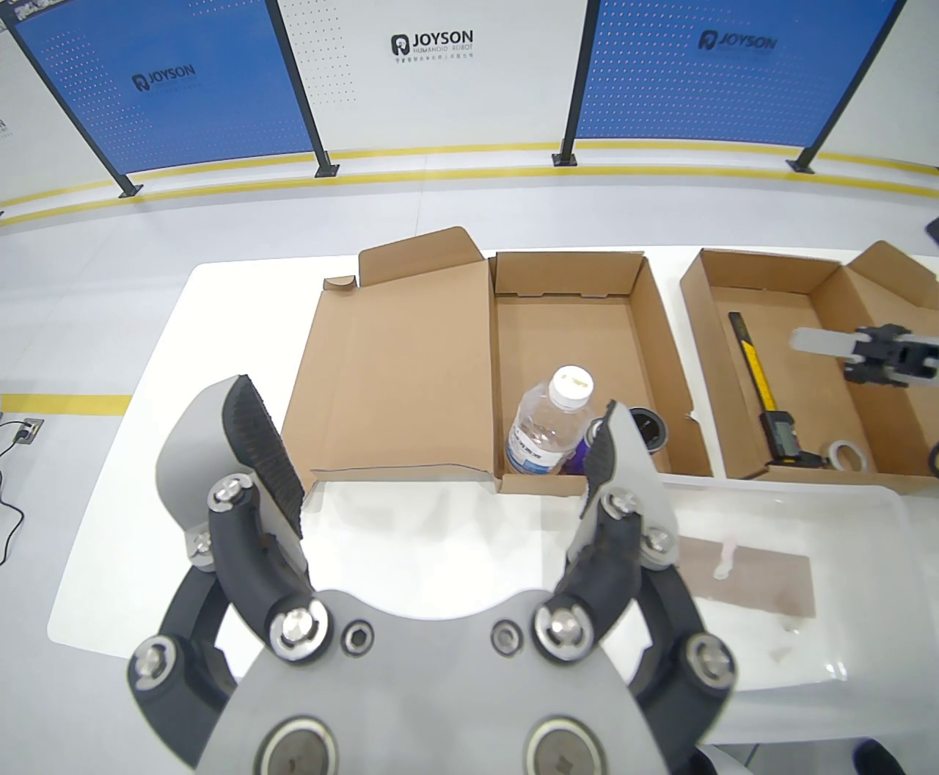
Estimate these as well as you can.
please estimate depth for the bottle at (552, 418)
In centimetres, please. Estimated at 28.8cm.
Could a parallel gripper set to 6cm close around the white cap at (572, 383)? Yes
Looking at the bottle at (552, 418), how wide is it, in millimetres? Around 59mm across.
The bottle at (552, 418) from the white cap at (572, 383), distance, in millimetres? 39mm
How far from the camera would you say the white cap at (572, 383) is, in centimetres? Looks like 26.2cm.
